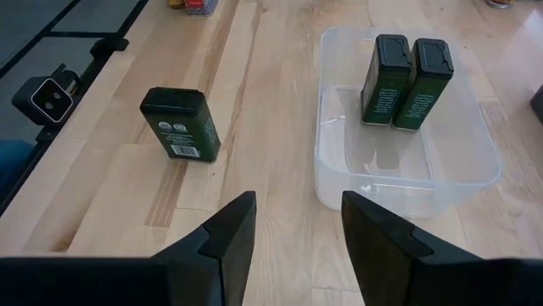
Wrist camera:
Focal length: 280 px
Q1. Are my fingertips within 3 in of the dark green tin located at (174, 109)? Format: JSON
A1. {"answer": false}

